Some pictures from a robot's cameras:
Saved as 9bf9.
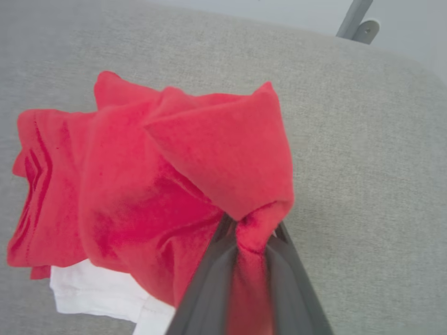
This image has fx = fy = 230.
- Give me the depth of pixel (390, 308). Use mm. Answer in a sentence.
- From the lens, pixel (390, 308) is about 173 mm away.
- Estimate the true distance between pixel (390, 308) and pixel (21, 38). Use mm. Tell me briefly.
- Straight-line distance, pixel (390, 308) to pixel (21, 38): 451 mm.
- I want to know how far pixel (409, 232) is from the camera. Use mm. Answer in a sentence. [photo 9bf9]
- The camera is separated from pixel (409, 232) by 192 mm.
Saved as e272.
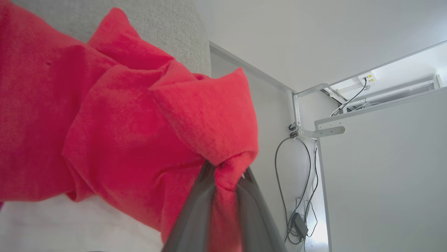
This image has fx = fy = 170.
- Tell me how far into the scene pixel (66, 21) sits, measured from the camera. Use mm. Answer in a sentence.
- Seen from the camera, pixel (66, 21) lies at a depth of 155 mm.
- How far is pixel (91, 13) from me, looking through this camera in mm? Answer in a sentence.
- Relative to the camera, pixel (91, 13) sits at a depth of 173 mm.
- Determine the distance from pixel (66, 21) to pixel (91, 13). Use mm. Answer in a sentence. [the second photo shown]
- A string stretched from pixel (66, 21) to pixel (91, 13) would measure 29 mm.
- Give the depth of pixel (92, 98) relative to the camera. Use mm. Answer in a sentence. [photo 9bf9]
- Pixel (92, 98) appears at a camera distance of 229 mm.
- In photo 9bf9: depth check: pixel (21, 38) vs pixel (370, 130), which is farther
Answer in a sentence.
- Of pixel (21, 38) and pixel (370, 130), the more distant from the viewpoint is pixel (21, 38).
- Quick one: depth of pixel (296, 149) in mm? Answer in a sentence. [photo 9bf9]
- Measured from the camera, pixel (296, 149) is 213 mm away.
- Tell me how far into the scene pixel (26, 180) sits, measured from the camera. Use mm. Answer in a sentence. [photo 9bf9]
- From where the picture was taken, pixel (26, 180) is about 204 mm away.
